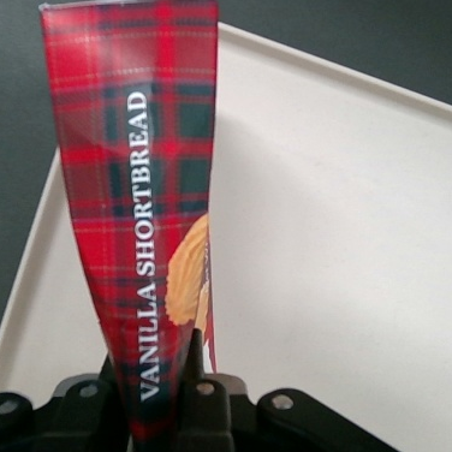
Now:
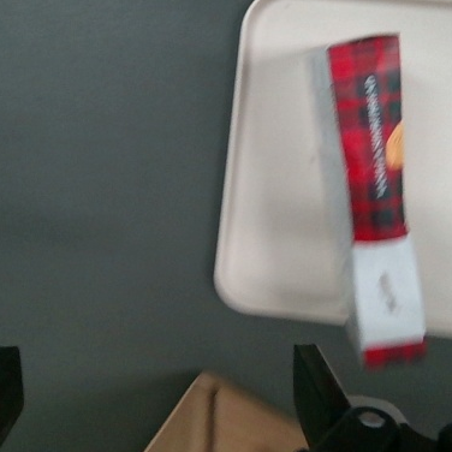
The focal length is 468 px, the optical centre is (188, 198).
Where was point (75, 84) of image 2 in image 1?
out of view
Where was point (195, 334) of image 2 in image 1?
out of view
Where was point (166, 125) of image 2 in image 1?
out of view
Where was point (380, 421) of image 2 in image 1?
on the gripper
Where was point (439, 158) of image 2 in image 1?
[341, 298]
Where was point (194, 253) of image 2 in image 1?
out of view
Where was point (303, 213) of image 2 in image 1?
hidden
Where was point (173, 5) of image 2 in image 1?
out of view
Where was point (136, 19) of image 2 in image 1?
out of view
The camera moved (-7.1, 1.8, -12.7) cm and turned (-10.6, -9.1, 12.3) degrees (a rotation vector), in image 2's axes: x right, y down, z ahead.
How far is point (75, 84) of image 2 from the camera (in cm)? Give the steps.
Match in image 1: out of view, so can't triangulate
Estimated depth ≈ 38.1 cm
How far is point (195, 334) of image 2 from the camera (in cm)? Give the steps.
Match in image 1: out of view, so can't triangulate
Estimated depth ≈ 42.7 cm
